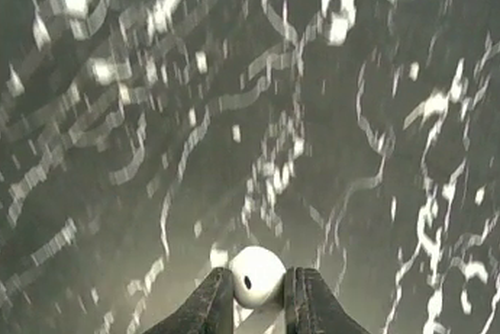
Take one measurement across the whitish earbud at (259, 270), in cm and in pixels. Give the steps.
True span: about 1.6 cm
Opposite edges: (259, 247), (259, 308)
Span in pixels = 308 - 247 = 61 px
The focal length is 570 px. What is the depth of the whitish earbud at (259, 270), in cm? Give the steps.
Depth = focal length * true span / span in pixels = 570 * 1.6 / 61 = 15.0 cm
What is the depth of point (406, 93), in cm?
36.4
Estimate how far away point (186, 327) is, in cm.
9.8
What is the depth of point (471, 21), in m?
0.390
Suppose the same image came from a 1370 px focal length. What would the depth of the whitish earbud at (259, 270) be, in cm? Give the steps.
Depth = focal length * true span / span in pixels = 1370 * 1.6 / 61 = 35.9 cm
